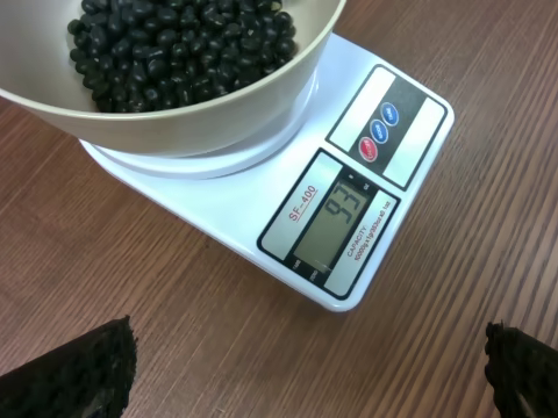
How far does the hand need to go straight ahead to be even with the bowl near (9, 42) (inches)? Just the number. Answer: 4.6
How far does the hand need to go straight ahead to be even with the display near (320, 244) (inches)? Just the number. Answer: 4.1
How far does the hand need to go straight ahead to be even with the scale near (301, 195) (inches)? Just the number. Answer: 4.7
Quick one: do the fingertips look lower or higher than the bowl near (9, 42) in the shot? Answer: lower
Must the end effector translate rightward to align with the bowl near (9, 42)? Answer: no
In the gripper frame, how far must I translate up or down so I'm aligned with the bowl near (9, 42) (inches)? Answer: up by 2.6
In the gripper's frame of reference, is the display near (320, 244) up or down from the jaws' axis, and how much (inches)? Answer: down by 1.3
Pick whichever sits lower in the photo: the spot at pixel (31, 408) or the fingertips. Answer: the spot at pixel (31, 408)
